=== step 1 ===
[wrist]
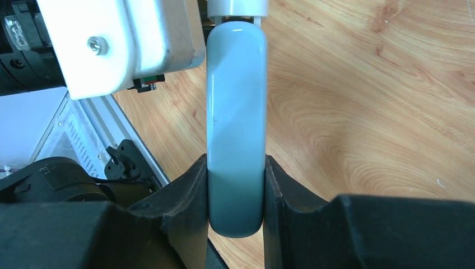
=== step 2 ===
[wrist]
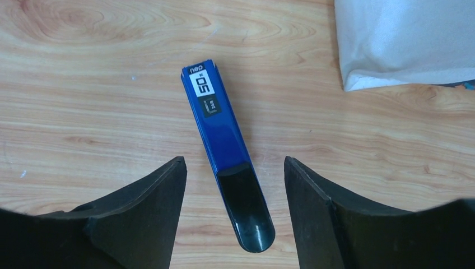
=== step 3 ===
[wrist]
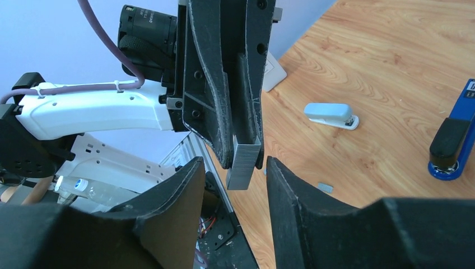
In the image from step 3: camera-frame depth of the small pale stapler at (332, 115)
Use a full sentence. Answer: The small pale stapler at (332, 115) lies at roughly 44.5 centimeters from the camera.
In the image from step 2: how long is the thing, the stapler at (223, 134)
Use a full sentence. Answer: In real life, the stapler at (223, 134) is about 14.2 centimeters long.
